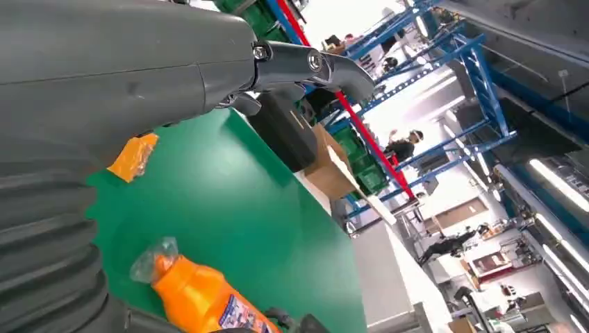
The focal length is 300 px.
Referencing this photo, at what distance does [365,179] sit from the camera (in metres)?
2.910

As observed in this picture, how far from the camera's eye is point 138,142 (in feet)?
1.558

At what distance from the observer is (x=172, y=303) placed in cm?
34.3

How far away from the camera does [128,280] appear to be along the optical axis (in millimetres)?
355
